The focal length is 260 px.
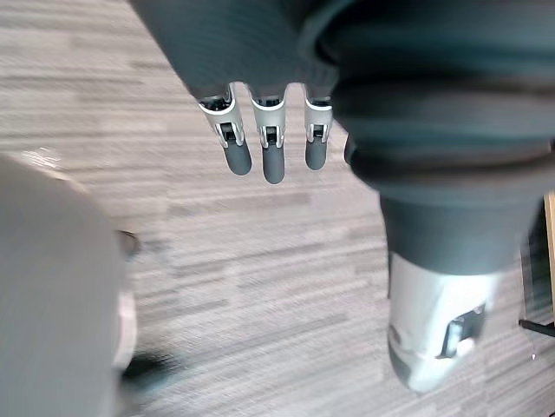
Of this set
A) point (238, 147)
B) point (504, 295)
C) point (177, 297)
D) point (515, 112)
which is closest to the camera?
point (515, 112)

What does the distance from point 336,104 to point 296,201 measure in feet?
1.76

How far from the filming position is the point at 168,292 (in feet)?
1.60

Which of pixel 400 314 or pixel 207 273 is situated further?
pixel 207 273

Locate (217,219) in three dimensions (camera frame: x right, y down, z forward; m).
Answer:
(-0.137, 0.004, 0.521)

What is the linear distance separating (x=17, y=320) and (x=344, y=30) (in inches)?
7.82

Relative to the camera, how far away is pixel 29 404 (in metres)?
0.14

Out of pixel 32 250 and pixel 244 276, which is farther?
pixel 244 276

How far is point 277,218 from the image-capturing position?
1.868 ft

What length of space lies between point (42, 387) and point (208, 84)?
7.68 inches

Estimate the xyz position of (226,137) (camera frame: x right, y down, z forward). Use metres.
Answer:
(-0.030, -0.040, 0.132)

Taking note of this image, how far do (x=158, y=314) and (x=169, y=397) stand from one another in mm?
158

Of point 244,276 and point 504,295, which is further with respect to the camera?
point 504,295

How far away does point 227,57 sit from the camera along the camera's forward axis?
0.06 metres

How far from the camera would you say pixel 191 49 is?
6.2 cm

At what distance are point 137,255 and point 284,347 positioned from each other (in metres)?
0.36

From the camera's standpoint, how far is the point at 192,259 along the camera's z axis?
0.50 metres

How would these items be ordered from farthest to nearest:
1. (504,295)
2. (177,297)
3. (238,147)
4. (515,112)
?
(504,295) > (177,297) > (238,147) > (515,112)

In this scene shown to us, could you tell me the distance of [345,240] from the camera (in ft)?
2.09

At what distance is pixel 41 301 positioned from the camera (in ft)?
0.50

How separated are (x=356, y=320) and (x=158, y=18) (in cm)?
69.7

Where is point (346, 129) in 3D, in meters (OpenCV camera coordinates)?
(0.012, -0.018, 0.053)

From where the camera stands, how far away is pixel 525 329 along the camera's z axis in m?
0.91
